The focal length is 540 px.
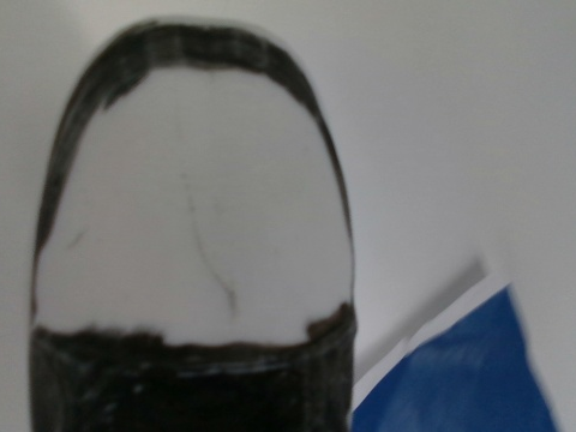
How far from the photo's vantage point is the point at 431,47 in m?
0.191

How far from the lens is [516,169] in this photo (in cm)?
22.1

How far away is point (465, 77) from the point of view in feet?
0.651

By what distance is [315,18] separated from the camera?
0.574ft

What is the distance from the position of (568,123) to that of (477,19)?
66mm

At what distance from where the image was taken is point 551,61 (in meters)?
0.213

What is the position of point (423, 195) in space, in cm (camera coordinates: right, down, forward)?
(5.1, -0.8, 20.6)

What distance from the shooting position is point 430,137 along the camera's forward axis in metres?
0.201

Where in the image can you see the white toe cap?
[190,216]

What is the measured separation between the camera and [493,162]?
8.42 inches

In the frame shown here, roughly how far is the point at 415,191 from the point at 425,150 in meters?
0.015

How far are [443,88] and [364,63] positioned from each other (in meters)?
0.033

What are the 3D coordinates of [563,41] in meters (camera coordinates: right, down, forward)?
(0.107, -0.068, 0.213)

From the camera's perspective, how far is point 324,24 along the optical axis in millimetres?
176
